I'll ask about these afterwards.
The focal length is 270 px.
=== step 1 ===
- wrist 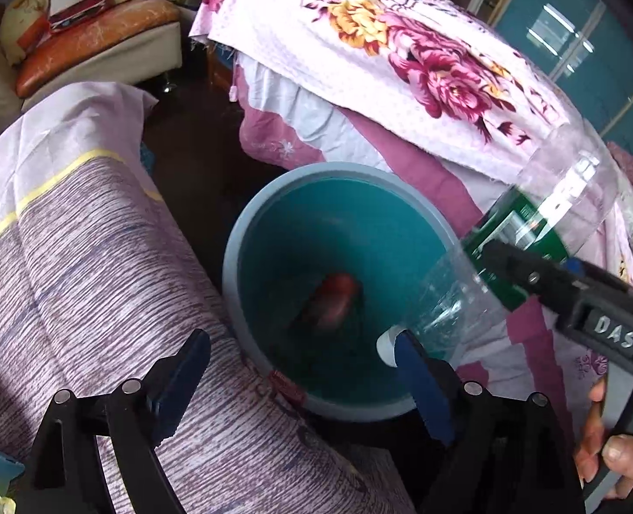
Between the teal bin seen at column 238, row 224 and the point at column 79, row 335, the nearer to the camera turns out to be the point at column 79, row 335.
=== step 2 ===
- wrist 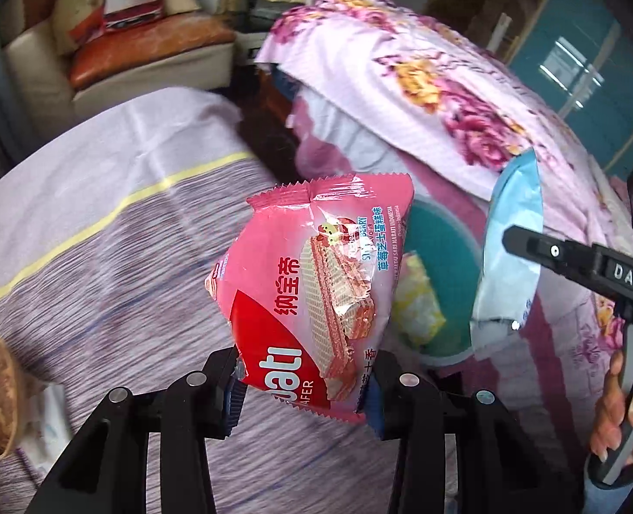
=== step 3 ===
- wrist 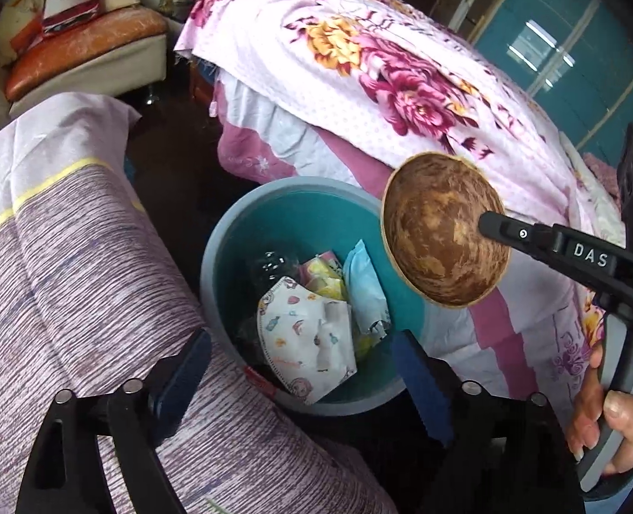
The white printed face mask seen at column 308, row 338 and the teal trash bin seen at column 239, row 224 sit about 121 mm from each other.
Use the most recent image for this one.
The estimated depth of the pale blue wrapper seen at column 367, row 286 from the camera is 325 mm.
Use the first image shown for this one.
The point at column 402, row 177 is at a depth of 319 mm.
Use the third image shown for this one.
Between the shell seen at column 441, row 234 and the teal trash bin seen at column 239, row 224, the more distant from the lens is the teal trash bin.
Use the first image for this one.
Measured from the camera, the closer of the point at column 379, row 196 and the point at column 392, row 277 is the point at column 379, row 196.
